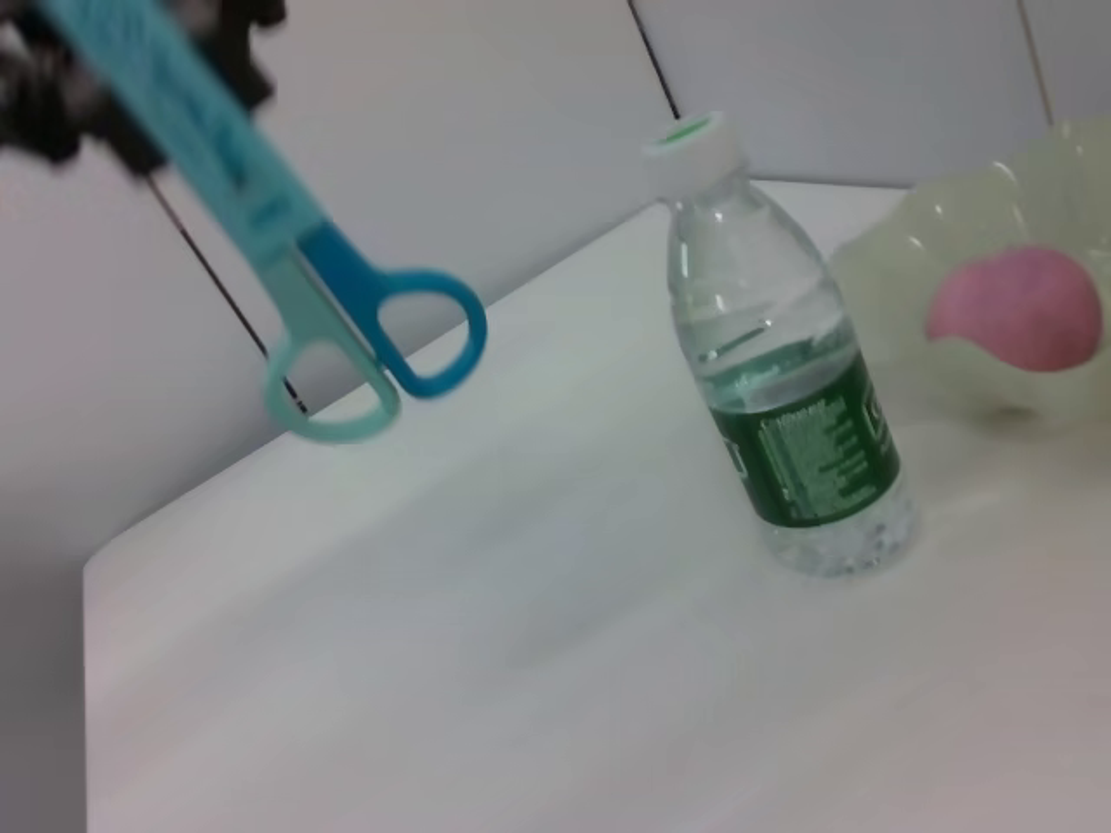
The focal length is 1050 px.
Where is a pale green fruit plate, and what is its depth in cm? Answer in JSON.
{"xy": [938, 243], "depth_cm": 54.2}
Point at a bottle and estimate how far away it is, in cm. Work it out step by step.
Location: (776, 354)
Edge pixels: (681, 121), (860, 569)
Apparent size = √((860 − 681)² + (569 − 121)²) = 482 px
True size ≈ 18.1 cm
Distance from the camera = focal length × true size ÷ apparent size = 1050 × 18.1 ÷ 482 = 39.4 cm
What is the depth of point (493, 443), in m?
0.655
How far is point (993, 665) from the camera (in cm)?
34.2
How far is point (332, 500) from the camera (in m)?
0.692
